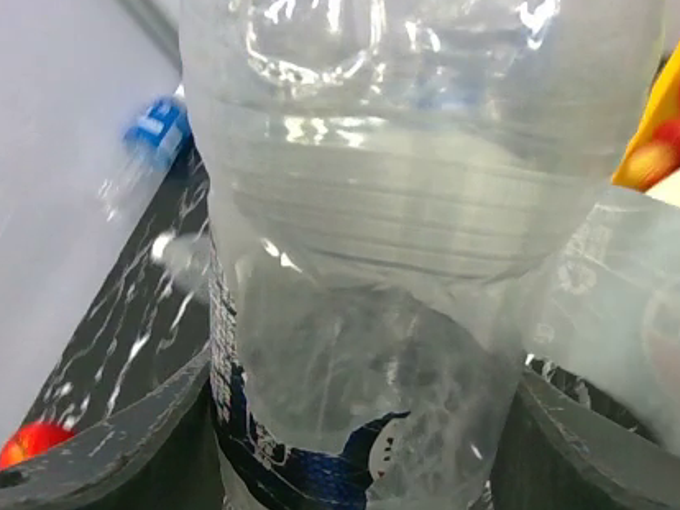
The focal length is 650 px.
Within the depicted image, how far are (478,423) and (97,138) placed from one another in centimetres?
78.8

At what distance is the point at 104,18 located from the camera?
2.618 feet

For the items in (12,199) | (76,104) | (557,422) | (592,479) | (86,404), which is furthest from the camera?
(76,104)

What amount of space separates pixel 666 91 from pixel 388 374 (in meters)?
0.481

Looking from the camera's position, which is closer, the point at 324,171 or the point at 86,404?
the point at 324,171

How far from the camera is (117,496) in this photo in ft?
0.238

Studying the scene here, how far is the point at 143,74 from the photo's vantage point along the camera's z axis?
2.800 ft

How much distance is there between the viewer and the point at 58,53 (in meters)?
0.758

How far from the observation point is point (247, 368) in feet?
0.346

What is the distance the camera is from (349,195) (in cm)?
9.9

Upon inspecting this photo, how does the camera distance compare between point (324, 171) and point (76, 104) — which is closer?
point (324, 171)

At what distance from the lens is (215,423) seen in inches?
4.51

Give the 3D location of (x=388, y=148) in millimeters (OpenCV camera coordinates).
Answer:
(7, -16, 97)

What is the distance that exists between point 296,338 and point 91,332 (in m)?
0.706

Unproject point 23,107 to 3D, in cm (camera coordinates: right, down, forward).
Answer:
(-35.1, -16.4, 73.5)

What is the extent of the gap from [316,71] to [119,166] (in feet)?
2.579

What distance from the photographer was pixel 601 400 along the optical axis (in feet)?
1.476

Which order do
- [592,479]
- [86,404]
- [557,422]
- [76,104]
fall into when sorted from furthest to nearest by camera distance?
[76,104]
[86,404]
[557,422]
[592,479]

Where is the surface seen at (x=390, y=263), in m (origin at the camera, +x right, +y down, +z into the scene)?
(0.008, 0.001, 0.101)

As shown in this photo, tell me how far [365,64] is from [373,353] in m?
0.044

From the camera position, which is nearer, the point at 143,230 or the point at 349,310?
the point at 349,310

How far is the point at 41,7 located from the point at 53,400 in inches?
17.21

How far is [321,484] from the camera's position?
10.6 centimetres
